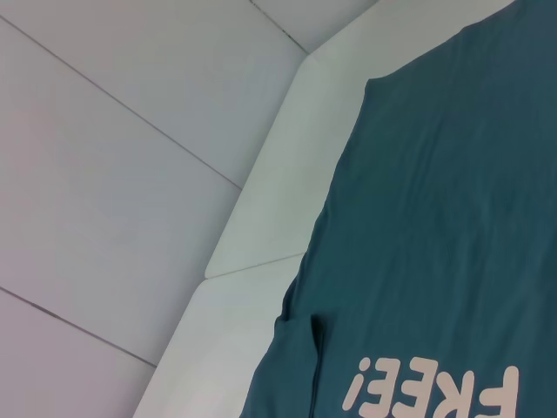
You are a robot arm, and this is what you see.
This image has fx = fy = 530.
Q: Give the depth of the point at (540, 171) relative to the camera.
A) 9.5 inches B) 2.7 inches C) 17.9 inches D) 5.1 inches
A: C
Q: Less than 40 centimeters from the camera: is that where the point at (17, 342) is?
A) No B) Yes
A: A
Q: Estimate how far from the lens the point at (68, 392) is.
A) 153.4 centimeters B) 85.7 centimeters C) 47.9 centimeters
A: B
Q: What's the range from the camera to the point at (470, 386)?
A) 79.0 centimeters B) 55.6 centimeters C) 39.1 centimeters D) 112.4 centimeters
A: C
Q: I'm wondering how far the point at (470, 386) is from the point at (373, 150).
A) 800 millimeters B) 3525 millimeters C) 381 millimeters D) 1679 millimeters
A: C
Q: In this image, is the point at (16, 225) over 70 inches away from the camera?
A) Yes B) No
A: B
